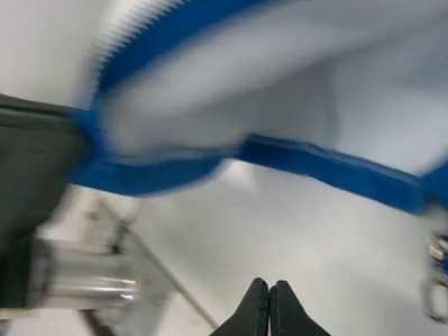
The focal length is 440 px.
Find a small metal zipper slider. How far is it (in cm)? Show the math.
Position in the image: (440, 284)
Opposite edges: (434, 234), (442, 322)
Size in the image = √((442 − 434)² + (322 − 234)²) = 88 px
Real size ≈ 4.5 cm
Distance from the camera = focal length × real size / size in the image = 440 × 4.5 / 88 = 22.5 cm
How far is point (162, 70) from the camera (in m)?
0.168
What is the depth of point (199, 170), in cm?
26.0
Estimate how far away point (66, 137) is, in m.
0.160
